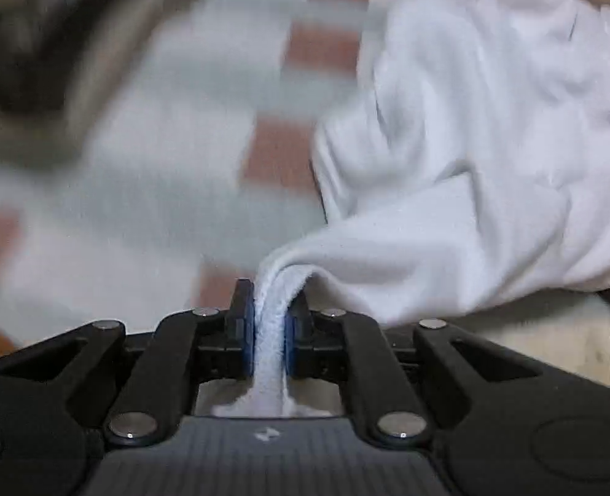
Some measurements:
the surface at (217, 463) or the surface at (208, 244) farther away ... The surface at (208, 244).
the surface at (3, 265) depth value ... 0.277 metres.
the checked sheet @ (161, 150) depth ... 0.340 metres.
